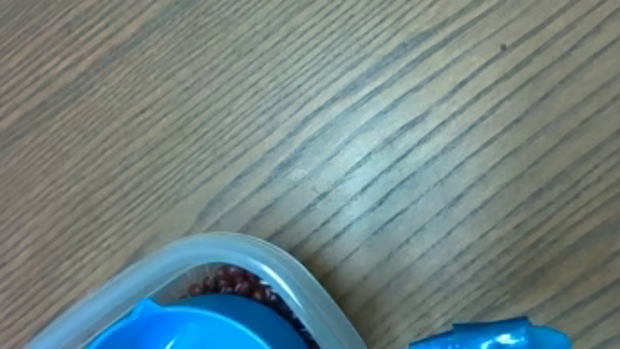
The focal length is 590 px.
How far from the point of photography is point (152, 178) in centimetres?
29.3

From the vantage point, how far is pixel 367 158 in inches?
10.53

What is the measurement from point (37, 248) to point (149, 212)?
0.061 metres

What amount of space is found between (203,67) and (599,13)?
184 mm

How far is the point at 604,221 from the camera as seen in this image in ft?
0.789

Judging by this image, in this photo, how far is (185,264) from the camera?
0.683 feet

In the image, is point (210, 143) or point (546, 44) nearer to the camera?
point (546, 44)

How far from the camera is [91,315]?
8.47 inches

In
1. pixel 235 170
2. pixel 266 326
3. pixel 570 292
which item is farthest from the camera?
pixel 235 170

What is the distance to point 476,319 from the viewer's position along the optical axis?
252mm

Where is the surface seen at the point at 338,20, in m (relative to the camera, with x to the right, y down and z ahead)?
(0.014, -0.071, 0.274)

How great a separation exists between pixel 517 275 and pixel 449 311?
34 mm

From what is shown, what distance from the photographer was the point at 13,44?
12.37 inches

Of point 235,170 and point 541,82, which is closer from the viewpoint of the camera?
point 541,82

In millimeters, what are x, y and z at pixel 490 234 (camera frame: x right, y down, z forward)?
(81, 26, 252)

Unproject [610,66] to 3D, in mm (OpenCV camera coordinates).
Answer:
(132, -48, 243)

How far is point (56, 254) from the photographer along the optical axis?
0.303m

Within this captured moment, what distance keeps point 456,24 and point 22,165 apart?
0.223 meters

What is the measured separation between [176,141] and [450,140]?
0.428ft

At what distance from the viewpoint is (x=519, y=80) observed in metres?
0.252

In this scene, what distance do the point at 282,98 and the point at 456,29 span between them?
0.086m

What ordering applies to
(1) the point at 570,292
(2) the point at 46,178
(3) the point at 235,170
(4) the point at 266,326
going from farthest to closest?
(2) the point at 46,178, (3) the point at 235,170, (1) the point at 570,292, (4) the point at 266,326

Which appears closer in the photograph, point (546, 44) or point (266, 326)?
point (266, 326)
